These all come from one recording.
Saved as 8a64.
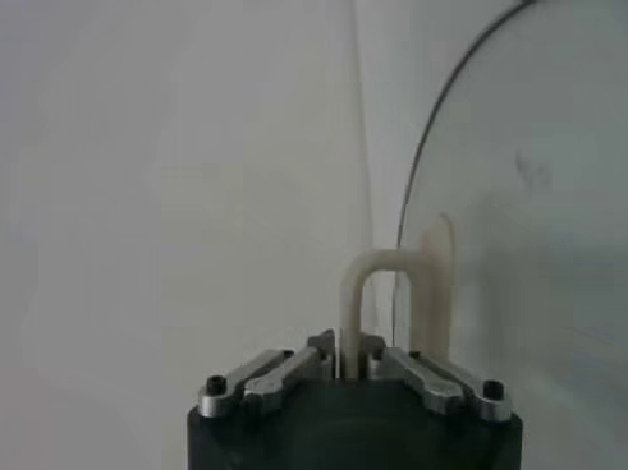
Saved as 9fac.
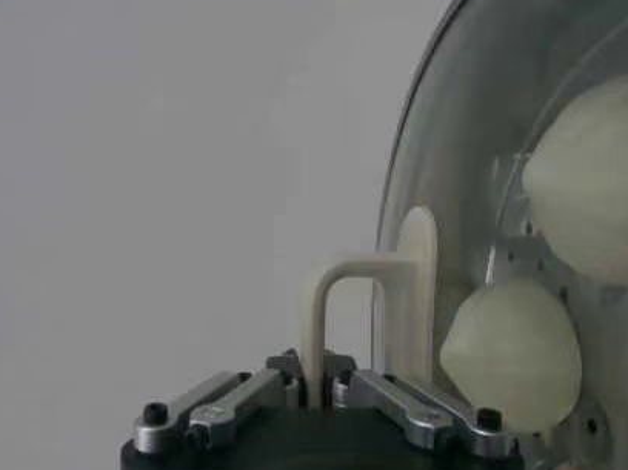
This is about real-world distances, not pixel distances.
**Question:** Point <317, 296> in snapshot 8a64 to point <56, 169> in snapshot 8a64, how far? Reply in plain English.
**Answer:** That's roughly 28.7 centimeters.

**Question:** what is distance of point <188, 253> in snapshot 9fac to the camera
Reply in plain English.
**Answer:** It's 49.6 centimeters away.

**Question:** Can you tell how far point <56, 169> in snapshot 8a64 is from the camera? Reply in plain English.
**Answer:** I'd estimate 41.5 centimeters.

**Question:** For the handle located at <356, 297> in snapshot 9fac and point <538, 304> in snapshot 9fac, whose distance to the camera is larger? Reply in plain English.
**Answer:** The handle located at <356, 297> in snapshot 9fac, it's more distant.

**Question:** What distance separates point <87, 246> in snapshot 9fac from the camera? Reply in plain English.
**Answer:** The camera is 48.7 centimeters from point <87, 246> in snapshot 9fac.

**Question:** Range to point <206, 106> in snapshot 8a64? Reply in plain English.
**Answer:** Its depth is about 42.1 centimeters.

